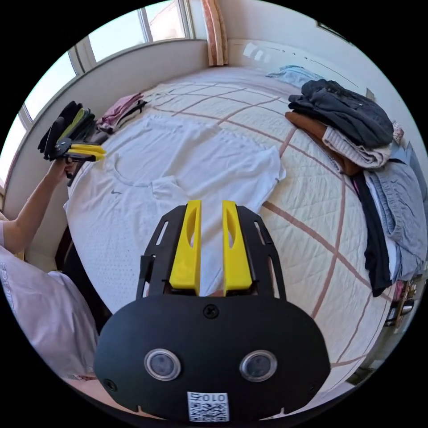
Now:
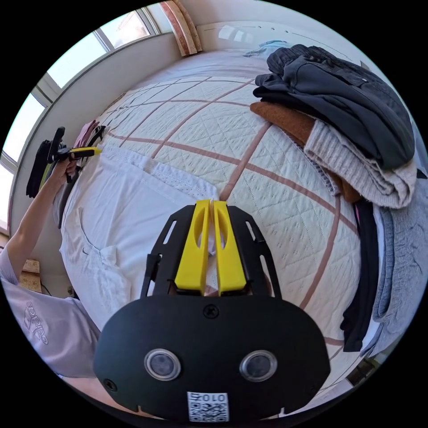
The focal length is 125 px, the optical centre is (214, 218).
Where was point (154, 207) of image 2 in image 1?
[224, 153]
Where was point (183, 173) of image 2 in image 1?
[246, 138]
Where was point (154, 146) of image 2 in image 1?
[214, 120]
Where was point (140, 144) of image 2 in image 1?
[197, 117]
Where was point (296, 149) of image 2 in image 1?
[314, 144]
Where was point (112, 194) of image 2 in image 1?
[169, 143]
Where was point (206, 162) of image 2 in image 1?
[261, 137]
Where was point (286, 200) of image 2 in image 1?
[314, 166]
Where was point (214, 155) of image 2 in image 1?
[266, 135]
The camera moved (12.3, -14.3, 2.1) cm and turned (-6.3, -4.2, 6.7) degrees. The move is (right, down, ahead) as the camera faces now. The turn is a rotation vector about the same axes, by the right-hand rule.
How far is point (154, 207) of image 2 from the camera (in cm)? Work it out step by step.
Match in image 1: (224, 153)
Lens distortion: too large to triangulate
Depth ~ 19.9 cm
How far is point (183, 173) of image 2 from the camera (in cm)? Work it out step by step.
Match in image 1: (246, 138)
Lens distortion: too large to triangulate
Depth ~ 20.5 cm
